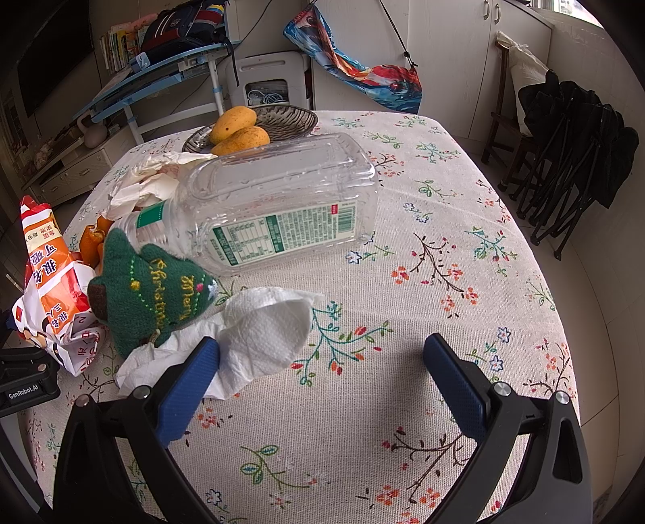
For this photo, is the spot at pixel 336,248 or the spot at pixel 263,319 closer to the camera? Reply in plain English. Between the spot at pixel 336,248 and the spot at pixel 263,319, the one more in the foreground is the spot at pixel 263,319.
Tell me the distance between the spot at pixel 222,121 and the spot at pixel 489,271. Reply in plain English. A string stretched from the spot at pixel 222,121 to the spot at pixel 489,271 would measure 295 millimeters.
Length of the straight line joining the spot at pixel 336,248 and the spot at pixel 452,426? Reply in plain English. Measured point to point, the spot at pixel 336,248 and the spot at pixel 452,426 are 120 millimeters apart.
How far is the spot at pixel 489,271 from where the picture was taken? Reply in plain English. In camera coordinates, the spot at pixel 489,271 has a depth of 132 millimeters.
